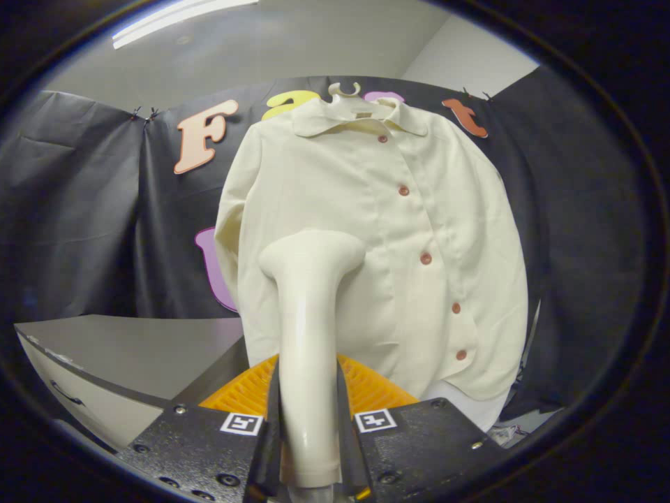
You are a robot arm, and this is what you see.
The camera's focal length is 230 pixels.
**From this vantage point, how far off is the spot at 208,253 (cm)?**
Looking through the camera, the spot at 208,253 is about 59.3 cm away.

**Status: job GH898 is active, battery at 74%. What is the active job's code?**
GH898

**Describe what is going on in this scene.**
A gripper is holding a cream-colored handheld device with a flared head in front of a cream button-up shirt on a hanger. Behind the shirt is a black curtain with colorful letters on it, and a counter stands to the left.

**Let me know the depth of the shirt located at 375,244. I need it in cm.**
From where the picture was taken, the shirt located at 375,244 is about 25.9 cm away.

**Going by depth from the camera, is the garment steamer located at 306,335 the nearer one relative to the spot at 384,253? Yes or no?**
yes

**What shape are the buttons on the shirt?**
The buttons are round.

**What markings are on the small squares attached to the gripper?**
They have black-and-white blocky patterns, like coded markers.

